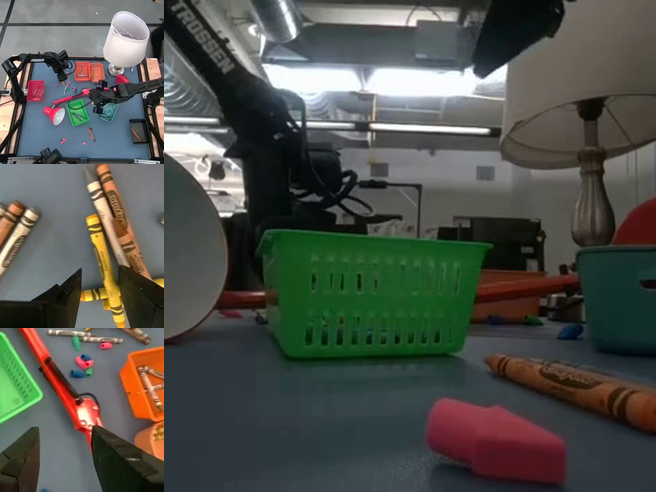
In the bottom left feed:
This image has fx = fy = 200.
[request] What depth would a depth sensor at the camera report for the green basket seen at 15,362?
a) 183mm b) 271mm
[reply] b) 271mm
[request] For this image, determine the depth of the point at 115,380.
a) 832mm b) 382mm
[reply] b) 382mm
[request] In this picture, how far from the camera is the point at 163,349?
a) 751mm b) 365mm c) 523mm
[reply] b) 365mm
